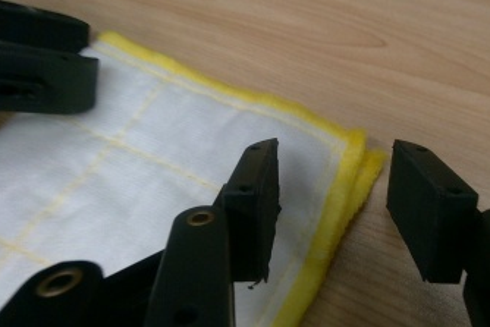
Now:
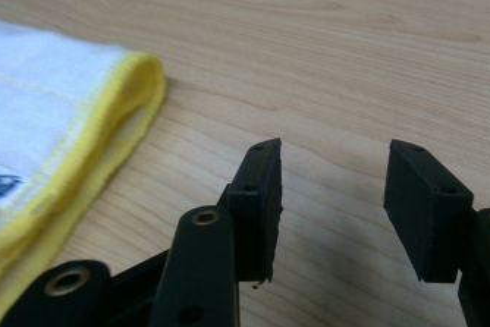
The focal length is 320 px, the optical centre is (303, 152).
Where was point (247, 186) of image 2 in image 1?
on the gripper
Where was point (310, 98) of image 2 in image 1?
out of view
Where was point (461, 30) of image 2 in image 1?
out of view
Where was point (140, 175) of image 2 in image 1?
out of view
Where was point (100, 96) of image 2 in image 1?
out of view
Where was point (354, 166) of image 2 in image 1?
out of view
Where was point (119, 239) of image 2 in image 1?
out of view
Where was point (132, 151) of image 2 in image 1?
out of view
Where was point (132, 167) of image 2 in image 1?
out of view
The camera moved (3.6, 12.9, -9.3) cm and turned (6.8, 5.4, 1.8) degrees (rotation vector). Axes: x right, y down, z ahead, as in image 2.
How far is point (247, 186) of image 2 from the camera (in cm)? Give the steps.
Same point in image 1: it moves with the camera, so can't triangulate
Estimated depth ~ 7.2 cm
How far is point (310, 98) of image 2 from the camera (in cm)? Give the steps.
Same point in image 1: out of view, so can't triangulate
Estimated depth ~ 16.0 cm
